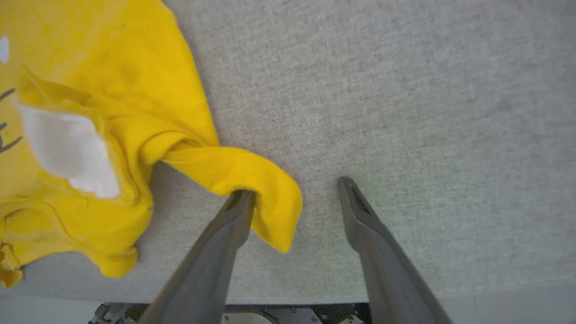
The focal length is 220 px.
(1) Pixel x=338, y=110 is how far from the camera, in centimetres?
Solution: 10.9cm
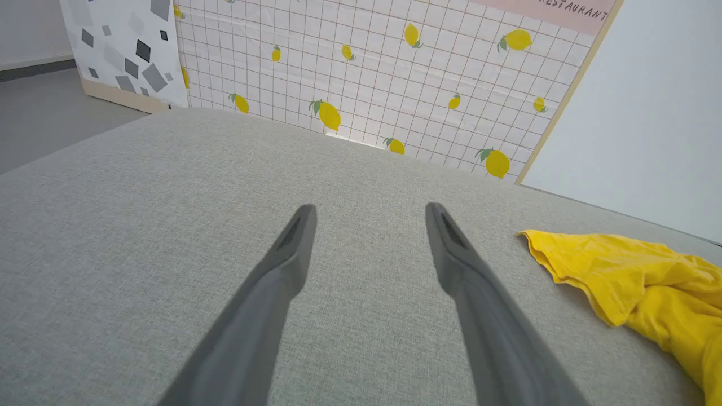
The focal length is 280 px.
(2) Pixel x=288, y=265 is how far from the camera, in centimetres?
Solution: 8.3cm
